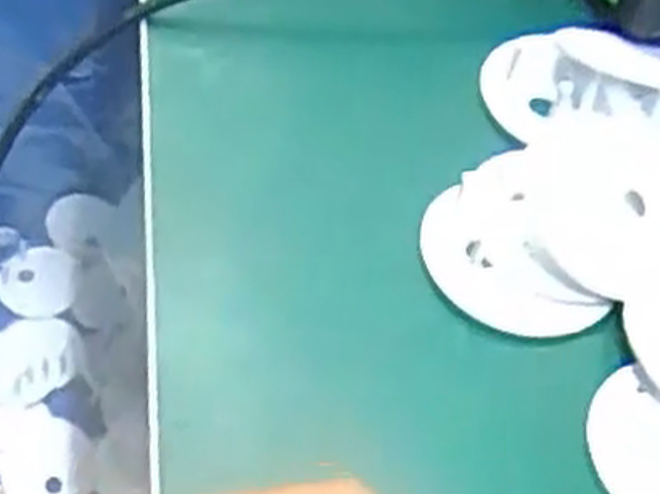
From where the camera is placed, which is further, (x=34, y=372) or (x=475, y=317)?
(x=34, y=372)

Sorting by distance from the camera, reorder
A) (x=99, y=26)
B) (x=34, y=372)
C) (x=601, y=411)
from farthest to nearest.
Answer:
(x=34, y=372) → (x=99, y=26) → (x=601, y=411)

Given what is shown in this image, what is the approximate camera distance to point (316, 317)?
375mm

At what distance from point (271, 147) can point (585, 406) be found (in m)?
0.131

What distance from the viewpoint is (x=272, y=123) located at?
1.379 ft

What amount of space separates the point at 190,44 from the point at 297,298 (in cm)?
11.6

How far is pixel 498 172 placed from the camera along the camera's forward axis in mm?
402

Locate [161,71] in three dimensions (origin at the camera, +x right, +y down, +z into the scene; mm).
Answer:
(-61, -63, 446)

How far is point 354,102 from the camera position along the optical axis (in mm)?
424

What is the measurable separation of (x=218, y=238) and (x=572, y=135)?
12.0 cm

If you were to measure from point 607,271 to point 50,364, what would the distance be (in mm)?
517

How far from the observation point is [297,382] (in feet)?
1.186

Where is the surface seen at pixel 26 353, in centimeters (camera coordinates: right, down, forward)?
(-20.4, 7.1, 82.6)

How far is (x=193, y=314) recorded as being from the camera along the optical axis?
1.219ft

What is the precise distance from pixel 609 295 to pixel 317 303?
89mm

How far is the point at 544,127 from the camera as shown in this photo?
16.40 inches

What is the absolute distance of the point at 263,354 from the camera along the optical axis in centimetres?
36.2

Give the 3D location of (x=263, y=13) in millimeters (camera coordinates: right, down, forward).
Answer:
(-24, -82, 437)

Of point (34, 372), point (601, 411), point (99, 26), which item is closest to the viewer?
point (601, 411)

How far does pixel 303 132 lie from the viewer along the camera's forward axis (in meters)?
0.417

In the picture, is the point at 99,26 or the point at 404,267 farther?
the point at 99,26

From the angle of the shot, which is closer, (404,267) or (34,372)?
(404,267)

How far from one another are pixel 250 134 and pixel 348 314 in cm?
8.0
